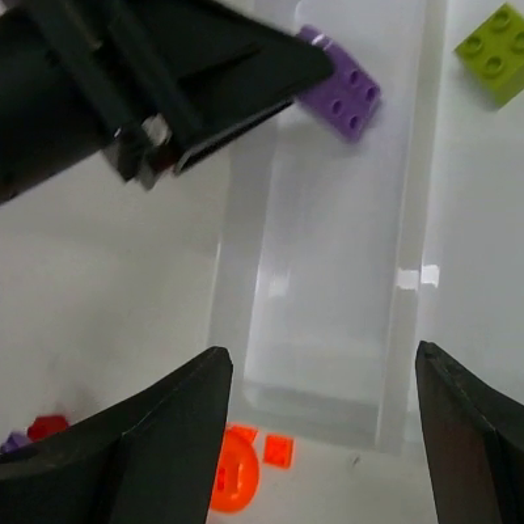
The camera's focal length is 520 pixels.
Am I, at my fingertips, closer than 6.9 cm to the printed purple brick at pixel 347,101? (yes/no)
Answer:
No
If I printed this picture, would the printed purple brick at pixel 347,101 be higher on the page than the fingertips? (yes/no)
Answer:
Yes
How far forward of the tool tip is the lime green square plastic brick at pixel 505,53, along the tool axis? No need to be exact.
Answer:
Roughly 15 cm
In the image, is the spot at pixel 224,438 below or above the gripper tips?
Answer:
Below
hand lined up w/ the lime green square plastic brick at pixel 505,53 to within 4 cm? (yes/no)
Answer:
No
